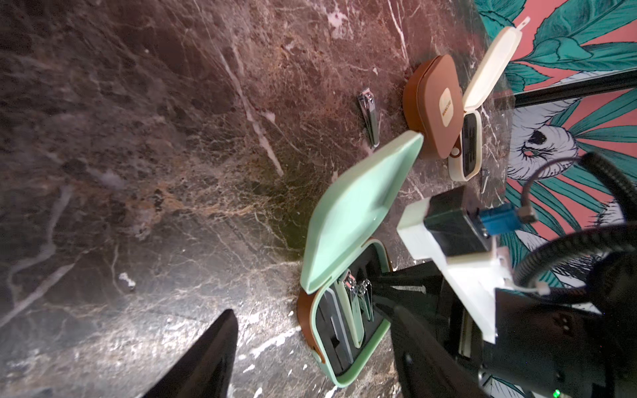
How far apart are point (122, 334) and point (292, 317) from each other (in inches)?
4.41

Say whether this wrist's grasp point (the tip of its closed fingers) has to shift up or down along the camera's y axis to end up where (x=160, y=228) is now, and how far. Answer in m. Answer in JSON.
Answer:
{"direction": "up", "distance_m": 0.032}

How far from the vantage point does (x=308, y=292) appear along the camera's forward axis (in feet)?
0.554

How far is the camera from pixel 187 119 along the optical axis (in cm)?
13.2

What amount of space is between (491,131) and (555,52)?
0.235 meters

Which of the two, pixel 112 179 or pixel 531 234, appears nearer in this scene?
pixel 112 179

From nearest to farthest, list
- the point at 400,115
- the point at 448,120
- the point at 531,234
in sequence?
the point at 400,115, the point at 448,120, the point at 531,234

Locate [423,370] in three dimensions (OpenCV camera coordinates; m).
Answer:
(0.035, 0.052, 0.070)

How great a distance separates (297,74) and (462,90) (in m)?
0.370

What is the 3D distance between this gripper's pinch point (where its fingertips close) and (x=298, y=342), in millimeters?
121

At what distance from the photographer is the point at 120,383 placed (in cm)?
11.8

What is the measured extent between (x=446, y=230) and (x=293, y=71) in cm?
15.2

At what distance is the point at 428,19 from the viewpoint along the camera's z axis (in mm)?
309

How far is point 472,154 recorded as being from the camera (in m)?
0.415

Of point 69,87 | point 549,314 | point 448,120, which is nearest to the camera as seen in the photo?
point 69,87

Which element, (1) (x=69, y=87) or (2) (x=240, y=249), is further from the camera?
(2) (x=240, y=249)

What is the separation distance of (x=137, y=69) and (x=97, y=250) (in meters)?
0.089

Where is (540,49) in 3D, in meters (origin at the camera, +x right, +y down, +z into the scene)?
(0.546, -0.321, 0.532)

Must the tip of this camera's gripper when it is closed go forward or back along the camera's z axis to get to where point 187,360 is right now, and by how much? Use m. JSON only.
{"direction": "back", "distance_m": 0.028}

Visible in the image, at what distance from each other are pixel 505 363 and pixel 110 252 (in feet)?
0.806

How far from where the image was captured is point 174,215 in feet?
0.427

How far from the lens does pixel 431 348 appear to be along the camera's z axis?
2.75 inches

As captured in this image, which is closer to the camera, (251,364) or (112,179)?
(112,179)

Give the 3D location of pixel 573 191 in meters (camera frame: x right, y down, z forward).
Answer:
(0.692, -0.003, 0.590)

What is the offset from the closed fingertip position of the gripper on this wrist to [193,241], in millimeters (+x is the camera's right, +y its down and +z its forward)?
(-73, -23, 42)

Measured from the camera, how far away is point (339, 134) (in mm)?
212

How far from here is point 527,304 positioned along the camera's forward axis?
0.156 meters
